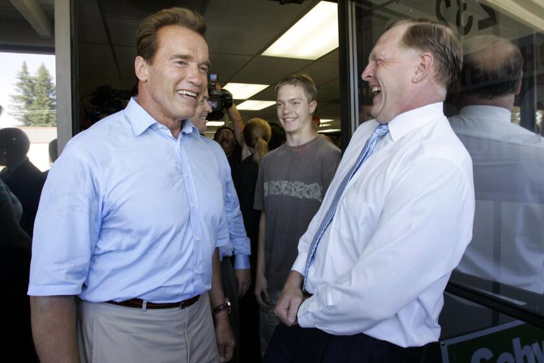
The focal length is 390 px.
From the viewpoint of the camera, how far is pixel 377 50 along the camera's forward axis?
3.86 ft

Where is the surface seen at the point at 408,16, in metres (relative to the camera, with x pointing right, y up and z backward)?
(0.62, 0.75, -1.78)

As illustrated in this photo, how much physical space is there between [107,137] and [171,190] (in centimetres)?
23

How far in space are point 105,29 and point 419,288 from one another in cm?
382

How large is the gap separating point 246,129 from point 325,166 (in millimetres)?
1009

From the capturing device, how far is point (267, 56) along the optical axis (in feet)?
15.5

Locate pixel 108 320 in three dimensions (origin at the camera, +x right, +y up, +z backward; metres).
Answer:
(-0.44, -0.37, -1.05)

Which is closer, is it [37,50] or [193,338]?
[193,338]

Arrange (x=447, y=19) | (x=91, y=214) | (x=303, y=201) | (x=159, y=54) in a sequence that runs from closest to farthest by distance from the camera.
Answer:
1. (x=91, y=214)
2. (x=159, y=54)
3. (x=447, y=19)
4. (x=303, y=201)

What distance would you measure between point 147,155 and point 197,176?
0.18 metres

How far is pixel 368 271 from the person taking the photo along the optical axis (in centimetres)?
88

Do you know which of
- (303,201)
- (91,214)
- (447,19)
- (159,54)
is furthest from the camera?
(303,201)

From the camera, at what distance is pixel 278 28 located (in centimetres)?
371

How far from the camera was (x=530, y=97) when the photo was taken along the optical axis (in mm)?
1178

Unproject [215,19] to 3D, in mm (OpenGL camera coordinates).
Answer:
(-503, 1439, -3461)

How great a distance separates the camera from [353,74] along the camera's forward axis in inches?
77.6

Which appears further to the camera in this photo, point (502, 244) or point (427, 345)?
point (502, 244)

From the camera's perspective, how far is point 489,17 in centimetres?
134

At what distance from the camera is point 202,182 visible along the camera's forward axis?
4.13 feet

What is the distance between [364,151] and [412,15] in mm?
967

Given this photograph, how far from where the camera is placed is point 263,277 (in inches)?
80.8

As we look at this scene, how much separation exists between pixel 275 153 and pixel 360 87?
0.56m
